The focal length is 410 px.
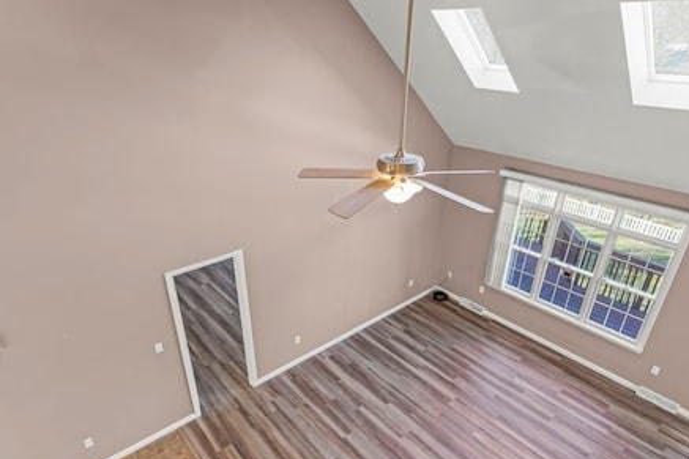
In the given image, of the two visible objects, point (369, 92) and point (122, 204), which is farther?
point (369, 92)

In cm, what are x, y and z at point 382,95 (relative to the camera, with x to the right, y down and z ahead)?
(47, -166, 537)

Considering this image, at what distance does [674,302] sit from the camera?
5041 millimetres

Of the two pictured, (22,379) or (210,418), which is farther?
(210,418)

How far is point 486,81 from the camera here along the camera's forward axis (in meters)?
4.88

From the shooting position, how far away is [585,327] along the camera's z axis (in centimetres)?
582

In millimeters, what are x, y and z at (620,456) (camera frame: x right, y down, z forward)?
(3104, 2567, 4510)

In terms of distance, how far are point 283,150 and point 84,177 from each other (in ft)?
6.27

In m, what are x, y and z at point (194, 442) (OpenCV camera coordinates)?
(-1.71, 2.44, 4.53)

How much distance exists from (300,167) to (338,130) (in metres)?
0.67

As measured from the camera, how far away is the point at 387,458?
14.4ft

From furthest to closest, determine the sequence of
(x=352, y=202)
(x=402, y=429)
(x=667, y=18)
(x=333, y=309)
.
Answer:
(x=333, y=309) → (x=402, y=429) → (x=667, y=18) → (x=352, y=202)

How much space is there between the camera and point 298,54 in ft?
14.3

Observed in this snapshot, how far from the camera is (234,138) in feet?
13.6

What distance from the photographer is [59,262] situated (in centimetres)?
339

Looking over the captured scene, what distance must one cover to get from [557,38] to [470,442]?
4.18m

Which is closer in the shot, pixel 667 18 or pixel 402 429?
pixel 667 18

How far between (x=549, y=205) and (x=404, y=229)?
2093 mm

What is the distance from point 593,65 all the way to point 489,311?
431cm

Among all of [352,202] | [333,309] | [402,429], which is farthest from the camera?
[333,309]

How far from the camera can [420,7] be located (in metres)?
4.10

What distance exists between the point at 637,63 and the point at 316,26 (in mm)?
2917

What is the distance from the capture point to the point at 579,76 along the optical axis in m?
3.88
